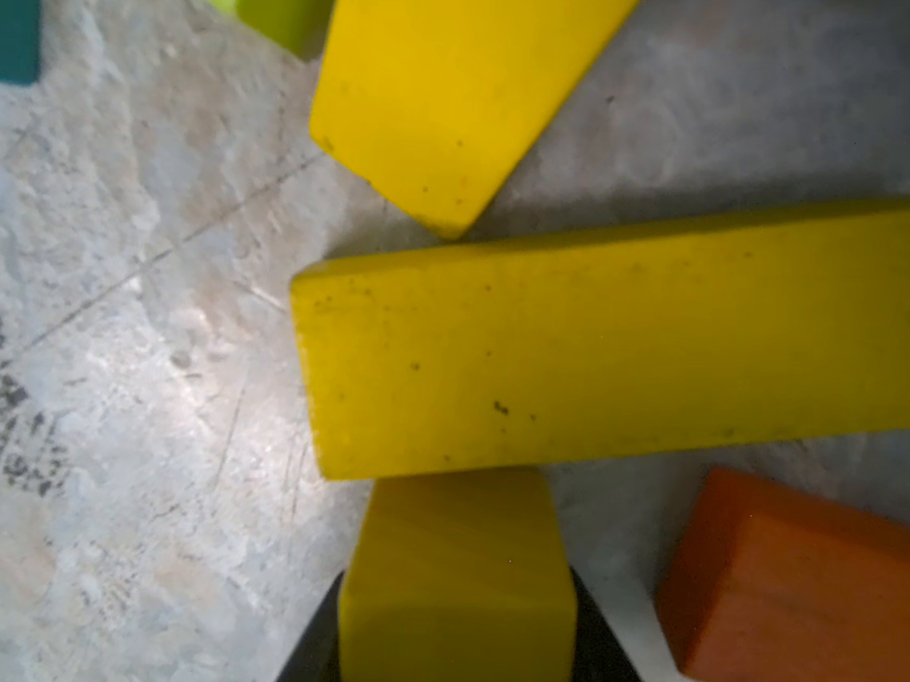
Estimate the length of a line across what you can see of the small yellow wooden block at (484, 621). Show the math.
True size ≈ 2.9 cm
Endpoints: (339, 621), (575, 621)
Size in the image = 575 - 339 = 236 px
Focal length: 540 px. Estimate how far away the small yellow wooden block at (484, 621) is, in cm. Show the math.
Depth = focal length · true size / size in the image = 540 · 2.9 / 236 = 6.6 cm
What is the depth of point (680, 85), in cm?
8.2
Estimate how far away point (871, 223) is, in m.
0.071
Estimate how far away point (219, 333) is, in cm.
9.1
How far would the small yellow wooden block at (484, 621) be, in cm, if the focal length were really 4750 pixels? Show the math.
Depth = focal length · true size / size in the image = 4750 · 2.9 / 236 = 58.4 cm
